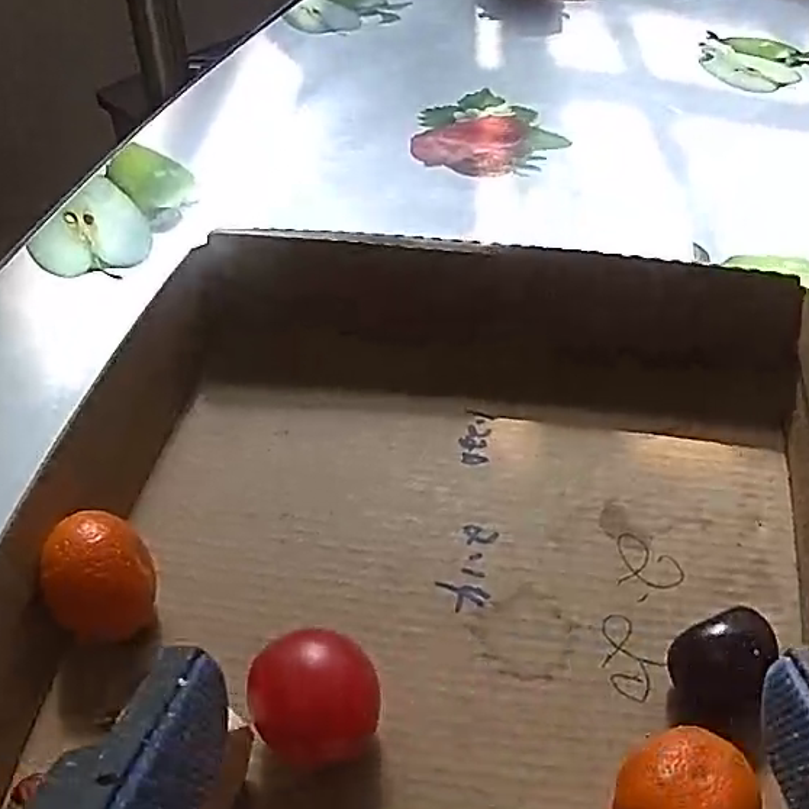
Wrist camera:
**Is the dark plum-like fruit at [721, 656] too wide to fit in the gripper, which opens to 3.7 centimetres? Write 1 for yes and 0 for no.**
0

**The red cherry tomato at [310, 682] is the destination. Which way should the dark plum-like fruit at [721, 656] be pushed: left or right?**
left

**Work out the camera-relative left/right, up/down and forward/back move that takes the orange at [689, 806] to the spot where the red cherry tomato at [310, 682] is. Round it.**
left 8 centimetres / up 2 centimetres / forward 2 centimetres

